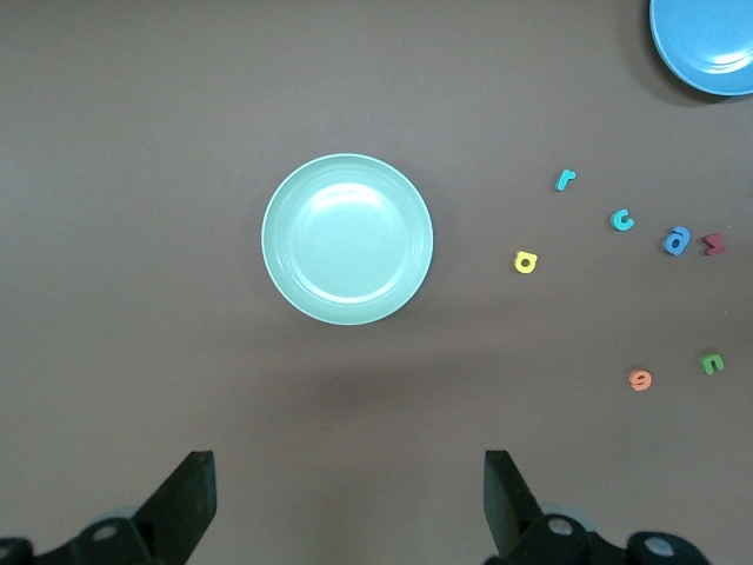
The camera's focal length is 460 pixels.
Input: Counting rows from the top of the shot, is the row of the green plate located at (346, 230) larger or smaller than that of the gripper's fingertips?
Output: Smaller.
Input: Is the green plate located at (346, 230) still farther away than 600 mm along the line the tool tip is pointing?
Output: No.
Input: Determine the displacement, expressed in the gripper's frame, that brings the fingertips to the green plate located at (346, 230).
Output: 1.2 in to the left, 3.8 in up, 15.3 in forward.
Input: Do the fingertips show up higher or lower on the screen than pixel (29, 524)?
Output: Higher.
